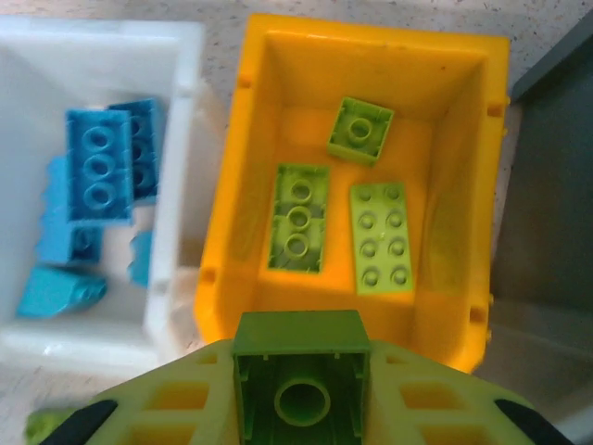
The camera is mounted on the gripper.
Actual length of the small green lego at (377, 204), please.
1. 6.2 cm
2. 4.2 cm
Answer:
1.
In the real world, how wide is the small green lego at (377, 204)?
1. 3.1 cm
2. 5.0 cm
Answer:
1.
Along the viewing direction, how far away is the white bin?
1. 11.9 cm
2. 7.1 cm
3. 19.9 cm
4. 4.3 cm
Answer:
3.
Estimate depth: the small green lego at (377, 204).
1. 21.0 cm
2. 30.2 cm
3. 43.5 cm
Answer:
1.
